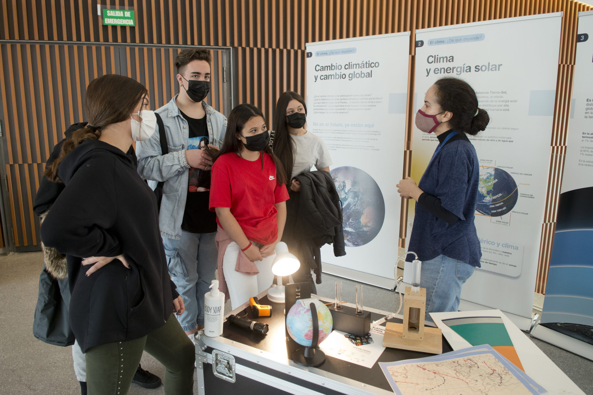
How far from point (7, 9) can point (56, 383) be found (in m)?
4.45

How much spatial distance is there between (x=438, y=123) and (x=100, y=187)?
1684mm

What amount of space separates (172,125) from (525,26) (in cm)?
265

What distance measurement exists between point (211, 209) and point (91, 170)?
1.11 m

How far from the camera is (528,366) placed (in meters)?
1.40

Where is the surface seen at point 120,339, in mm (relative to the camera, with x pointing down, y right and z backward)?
(487, -604, -1292)

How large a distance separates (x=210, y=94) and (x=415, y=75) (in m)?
2.91

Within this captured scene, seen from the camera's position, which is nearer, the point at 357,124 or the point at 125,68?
the point at 357,124

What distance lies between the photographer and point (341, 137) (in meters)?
3.83

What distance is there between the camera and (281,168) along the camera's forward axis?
2303 mm

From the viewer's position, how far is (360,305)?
1649 millimetres

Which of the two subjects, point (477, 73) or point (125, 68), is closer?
point (477, 73)

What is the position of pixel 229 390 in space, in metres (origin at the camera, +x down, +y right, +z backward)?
(0.83, -0.29, -1.61)

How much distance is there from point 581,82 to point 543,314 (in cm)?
177

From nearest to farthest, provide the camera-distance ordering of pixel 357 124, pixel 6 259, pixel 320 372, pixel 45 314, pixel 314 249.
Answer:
pixel 320 372
pixel 45 314
pixel 314 249
pixel 357 124
pixel 6 259

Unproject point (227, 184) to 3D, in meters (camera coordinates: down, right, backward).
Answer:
(-0.07, -0.38, -2.10)

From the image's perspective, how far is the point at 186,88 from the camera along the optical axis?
226 centimetres

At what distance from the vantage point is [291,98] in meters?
2.43

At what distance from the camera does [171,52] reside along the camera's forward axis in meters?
5.01

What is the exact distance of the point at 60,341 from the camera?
1.65 meters

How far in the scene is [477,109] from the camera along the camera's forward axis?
199 centimetres

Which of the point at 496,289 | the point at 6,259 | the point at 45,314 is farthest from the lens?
the point at 6,259

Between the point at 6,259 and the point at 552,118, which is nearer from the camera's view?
the point at 552,118
